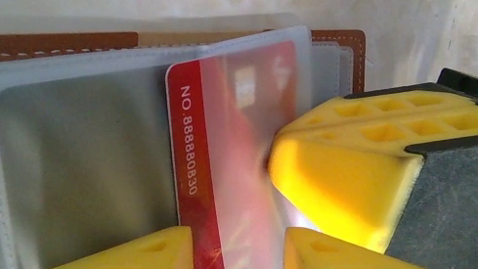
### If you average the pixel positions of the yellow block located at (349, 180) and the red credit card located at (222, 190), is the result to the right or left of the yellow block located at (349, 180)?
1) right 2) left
2) left

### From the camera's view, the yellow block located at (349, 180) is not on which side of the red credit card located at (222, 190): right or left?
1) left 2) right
1) left

